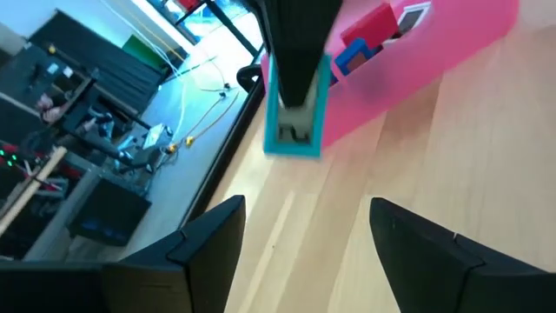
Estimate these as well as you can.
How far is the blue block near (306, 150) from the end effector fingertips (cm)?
6 cm.
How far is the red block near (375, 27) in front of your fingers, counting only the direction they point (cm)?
26 cm.
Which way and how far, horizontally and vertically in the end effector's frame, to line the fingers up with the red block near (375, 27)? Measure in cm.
Right by 10 cm, then up by 9 cm.
